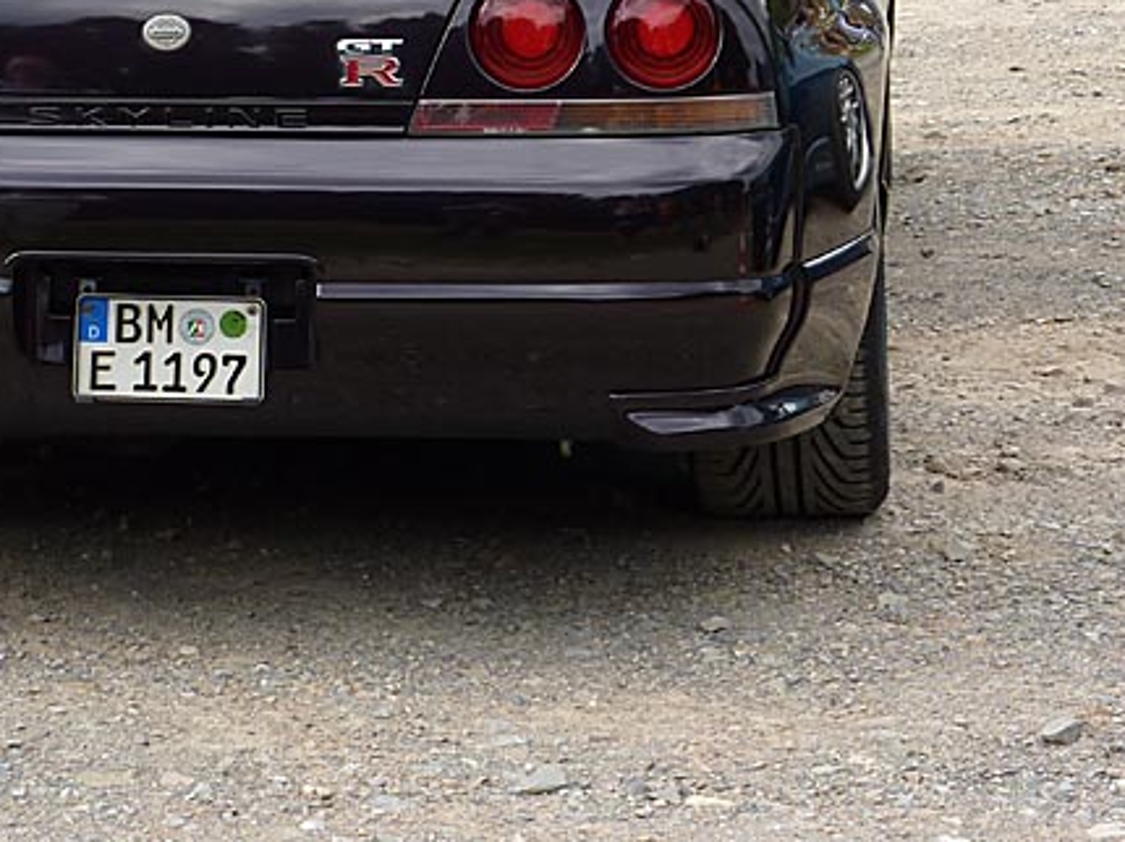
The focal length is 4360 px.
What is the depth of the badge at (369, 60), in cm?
549.0
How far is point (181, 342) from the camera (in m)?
5.474
